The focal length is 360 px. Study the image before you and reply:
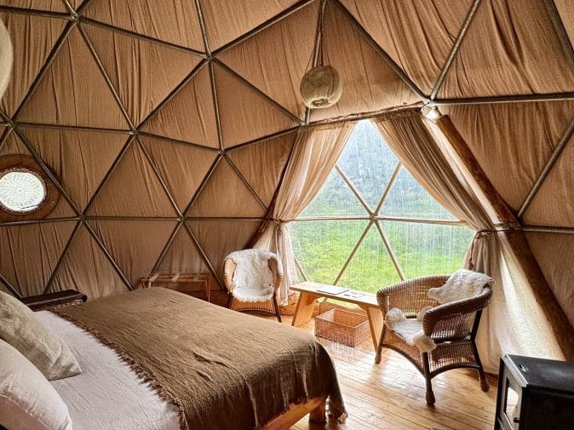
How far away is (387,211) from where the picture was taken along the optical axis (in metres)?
5.71

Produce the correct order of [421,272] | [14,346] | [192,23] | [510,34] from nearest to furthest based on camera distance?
[14,346]
[510,34]
[192,23]
[421,272]

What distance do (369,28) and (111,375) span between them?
12.5 ft

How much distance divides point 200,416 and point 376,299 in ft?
8.90

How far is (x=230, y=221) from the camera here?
6388 millimetres

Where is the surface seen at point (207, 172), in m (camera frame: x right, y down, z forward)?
(-1.38, -0.69, 5.97)

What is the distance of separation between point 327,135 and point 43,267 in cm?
459

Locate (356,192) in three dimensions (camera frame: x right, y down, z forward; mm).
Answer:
(1051, -331, 6020)

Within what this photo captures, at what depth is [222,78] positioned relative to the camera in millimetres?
4873

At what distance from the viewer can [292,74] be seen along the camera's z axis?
4.58m

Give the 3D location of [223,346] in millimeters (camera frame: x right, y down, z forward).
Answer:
(-483, 981, 2546)

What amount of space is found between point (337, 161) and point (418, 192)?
1.26 meters

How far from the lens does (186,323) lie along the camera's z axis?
298cm

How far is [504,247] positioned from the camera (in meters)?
4.14

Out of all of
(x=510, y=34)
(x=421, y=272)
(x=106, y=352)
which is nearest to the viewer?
(x=106, y=352)

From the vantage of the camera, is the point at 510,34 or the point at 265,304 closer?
the point at 510,34

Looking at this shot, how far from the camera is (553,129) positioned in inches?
143

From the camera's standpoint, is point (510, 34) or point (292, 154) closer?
point (510, 34)

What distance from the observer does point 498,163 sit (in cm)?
403

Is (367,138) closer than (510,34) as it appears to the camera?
No

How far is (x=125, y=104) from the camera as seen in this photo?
4749 mm

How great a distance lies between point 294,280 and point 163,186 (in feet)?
9.02

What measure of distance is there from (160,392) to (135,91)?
396 cm
